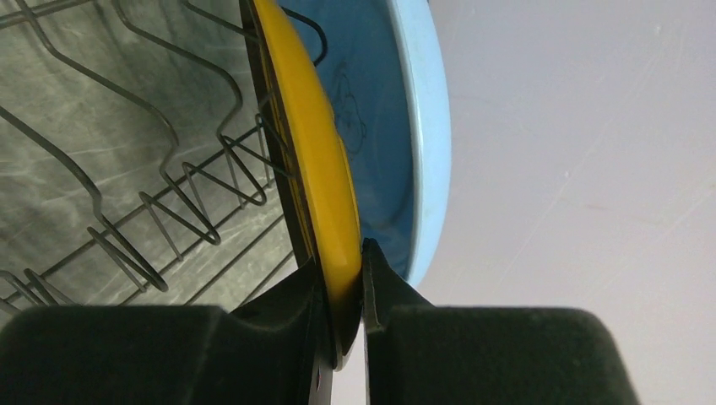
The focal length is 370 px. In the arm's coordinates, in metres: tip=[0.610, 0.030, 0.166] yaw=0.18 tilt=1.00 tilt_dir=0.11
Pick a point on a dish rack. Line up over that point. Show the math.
Dish rack: at (150, 259)
Going straight down, the gripper lands at: (121, 115)
Error right in the image: about -0.041 m (measured parallel to the ground, though from here the point appears right of the landing spot)
Error up in the image: about -0.105 m
Image right, in the arm's axes = (cos(yaw), sin(yaw)) = (cos(0.18), sin(0.18)) = (0.984, 0.179)
Image up, in the arm's axes = (-sin(yaw), cos(yaw)) = (-0.179, 0.984)
Move = error right * image right + error up * image up = -0.041 * (0.984, 0.179) + (-0.105) * (-0.179, 0.984) = (-0.022, -0.111) m
Target = tip + move = (0.610, 0.030) + (-0.022, -0.111) = (0.588, -0.081) m
Length of the move = sqrt((-0.022)^2 + (-0.111)^2) = 0.113 m
Lined up before the move (within 0.02 m)? 0.113 >= 0.02, so no
